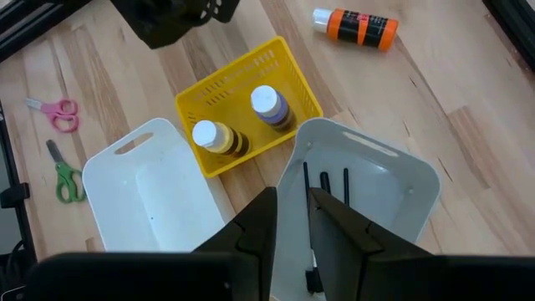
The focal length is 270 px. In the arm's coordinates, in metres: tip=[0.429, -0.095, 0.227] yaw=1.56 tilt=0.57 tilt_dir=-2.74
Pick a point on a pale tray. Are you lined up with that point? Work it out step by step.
Pale tray: pixel (418, 192)
Spot straight below the gripper: (323, 196)
Gap right in the picture ≈ 0.097 m
Gap up in the picture ≈ 0.003 m
Picture right, in the arm's axes = (cos(yaw), sin(yaw)) = (cos(1.56), sin(1.56)) = (0.011, 1.000)
Picture up, in the arm's axes = (-sin(yaw), cos(yaw)) = (-1.000, 0.011)
Move = gap right × picture right + gap up × picture up = 0.097 × (0.011, 1.000) + 0.003 × (-1.000, 0.011) = (-0.002, 0.097) m
Target = tip + move = (0.429, -0.095) + (-0.002, 0.097) = (0.427, 0.002) m
Length of the move = √((-0.002)² + 0.097²) = 0.097 m
Lined up (within 0.02 m)? 0.097 ≥ 0.02, so no
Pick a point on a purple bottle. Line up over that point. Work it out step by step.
Purple bottle: pixel (272, 104)
Spot straight below the gripper: (323, 196)
Gap right in the picture ≈ -0.040 m
Gap up in the picture ≈ 0.087 m
Picture right, in the arm's axes = (cos(yaw), sin(yaw)) = (cos(1.56), sin(1.56)) = (0.011, 1.000)
Picture up, in the arm's axes = (-sin(yaw), cos(yaw)) = (-1.000, 0.011)
Move = gap right × picture right + gap up × picture up = -0.040 × (0.011, 1.000) + 0.087 × (-1.000, 0.011) = (-0.087, -0.039) m
Target = tip + move = (0.429, -0.095) + (-0.087, -0.039) = (0.342, -0.134) m
Length of the move = √((-0.087)² + (-0.039)²) = 0.095 m
Lined up to begin with (within 0.02 m)? 0.095 ≥ 0.02, so no
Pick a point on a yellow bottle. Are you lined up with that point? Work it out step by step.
Yellow bottle: pixel (216, 138)
Spot straight below the gripper: (323, 196)
Gap right in the picture ≈ -0.099 m
Gap up in the picture ≈ 0.058 m
Picture right, in the arm's axes = (cos(yaw), sin(yaw)) = (cos(1.56), sin(1.56)) = (0.011, 1.000)
Picture up, in the arm's axes = (-sin(yaw), cos(yaw)) = (-1.000, 0.011)
Move = gap right × picture right + gap up × picture up = -0.099 × (0.011, 1.000) + 0.058 × (-1.000, 0.011) = (-0.059, -0.098) m
Target = tip + move = (0.429, -0.095) + (-0.059, -0.098) = (0.370, -0.193) m
Length of the move = √((-0.059)² + (-0.098)²) = 0.114 m
Lined up (within 0.02 m)? 0.114 ≥ 0.02, so no
